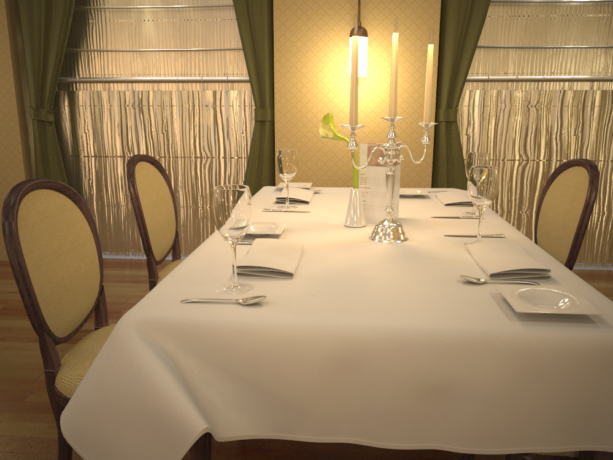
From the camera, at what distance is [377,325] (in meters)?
1.02

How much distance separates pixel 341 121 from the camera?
12.1 feet

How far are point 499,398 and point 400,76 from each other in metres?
2.93

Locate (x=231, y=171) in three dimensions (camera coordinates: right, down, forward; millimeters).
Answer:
(-553, -435, 4017)

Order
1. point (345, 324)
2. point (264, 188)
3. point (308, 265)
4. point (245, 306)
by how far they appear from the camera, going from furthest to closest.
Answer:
point (264, 188), point (308, 265), point (245, 306), point (345, 324)

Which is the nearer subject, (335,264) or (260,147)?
(335,264)

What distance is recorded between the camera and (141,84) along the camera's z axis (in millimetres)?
3984

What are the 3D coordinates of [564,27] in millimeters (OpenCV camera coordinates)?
(1742, -1362, 3670)

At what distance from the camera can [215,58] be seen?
12.8 ft

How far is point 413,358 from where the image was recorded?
3.30ft

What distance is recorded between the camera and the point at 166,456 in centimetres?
95

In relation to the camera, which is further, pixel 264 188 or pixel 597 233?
pixel 597 233

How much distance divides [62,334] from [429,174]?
9.08 ft

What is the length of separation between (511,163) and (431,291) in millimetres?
2956

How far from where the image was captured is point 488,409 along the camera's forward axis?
1.01 metres

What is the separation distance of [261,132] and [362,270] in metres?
2.61

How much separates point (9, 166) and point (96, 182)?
603mm

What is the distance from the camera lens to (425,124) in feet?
5.49

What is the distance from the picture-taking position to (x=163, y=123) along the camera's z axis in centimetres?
399

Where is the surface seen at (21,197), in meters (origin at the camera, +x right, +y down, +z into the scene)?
(-0.74, -0.08, 1.42)

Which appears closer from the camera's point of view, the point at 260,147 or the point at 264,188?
the point at 264,188

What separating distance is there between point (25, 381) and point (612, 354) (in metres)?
2.25

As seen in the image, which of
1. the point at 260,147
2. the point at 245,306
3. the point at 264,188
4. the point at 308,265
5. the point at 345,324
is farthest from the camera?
the point at 260,147
